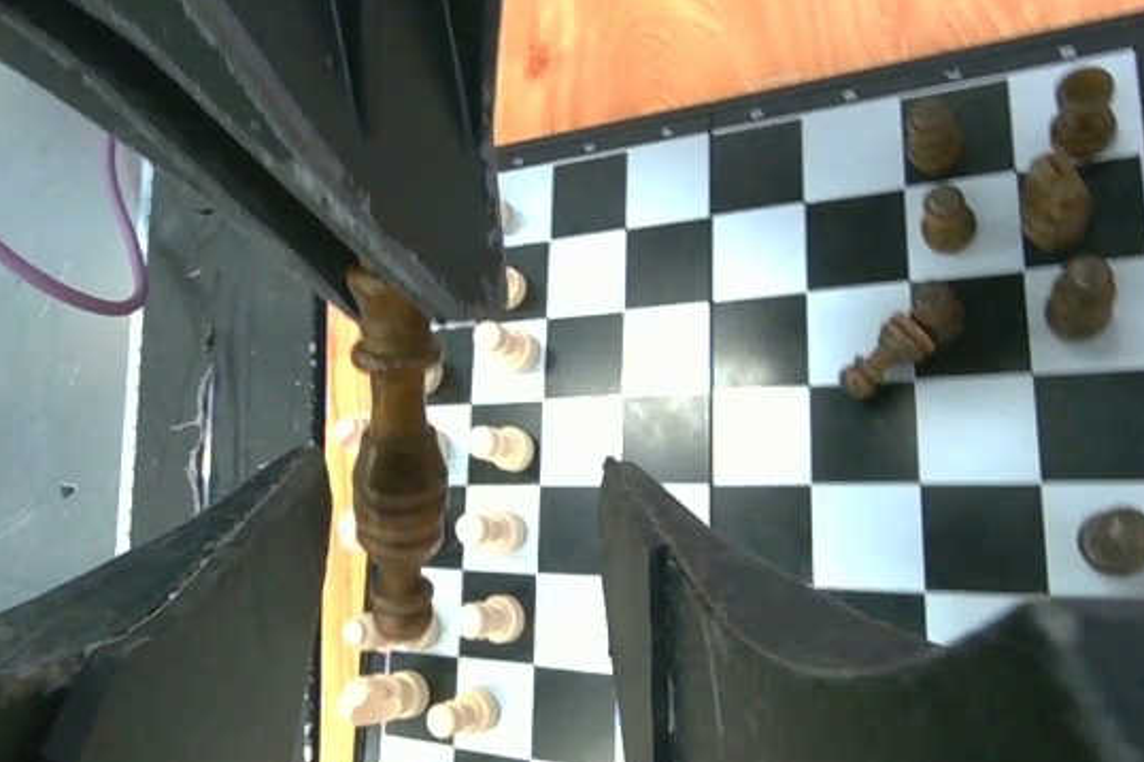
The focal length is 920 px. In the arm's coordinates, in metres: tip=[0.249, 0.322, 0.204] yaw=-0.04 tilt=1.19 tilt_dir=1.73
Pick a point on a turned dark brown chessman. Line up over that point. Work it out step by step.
Turned dark brown chessman: at (402, 475)
Spot straight below the gripper: (729, 543)
Gap right in the picture ≈ -0.012 m
Gap up in the picture ≈ 0.001 m
Picture right, in the arm's axes = (cos(yaw), sin(yaw)) = (cos(-0.04), sin(-0.04)) = (0.999, -0.040)
Picture up, in the arm's axes = (-sin(yaw), cos(yaw)) = (0.040, 0.999)
Move = gap right · picture right + gap up · picture up = -0.012 · (0.999, -0.040) + 0.001 · (0.040, 0.999) = (-0.012, 0.001) m
Goal = tip + move = (0.249, 0.322) + (-0.012, 0.001) = (0.237, 0.323) m
Length of the move = √((-0.012)² + 0.001²) = 0.012 m
Lined up before the move (within 0.02 m)? 0.012 < 0.02, so yes
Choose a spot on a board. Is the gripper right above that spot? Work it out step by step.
Board: at (715, 250)
Spot straight below the gripper: (729, 543)
Gap right in the picture ≈ 0.003 m
Gap up in the picture ≈ 0.101 m
Picture right, in the arm's axes = (cos(yaw), sin(yaw)) = (cos(-0.04), sin(-0.04)) = (0.999, -0.040)
Picture up, in the arm's axes = (-sin(yaw), cos(yaw)) = (0.040, 0.999)
Move = gap right · picture right + gap up · picture up = 0.003 · (0.999, -0.040) + 0.101 · (0.040, 0.999) = (0.007, 0.101) m
Goal = tip + move = (0.249, 0.322) + (0.007, 0.101) = (0.256, 0.423) m
Length of the move = √(0.007² + 0.101²) = 0.101 m
Lined up (within 0.02 m)? 0.101 ≥ 0.02, so no
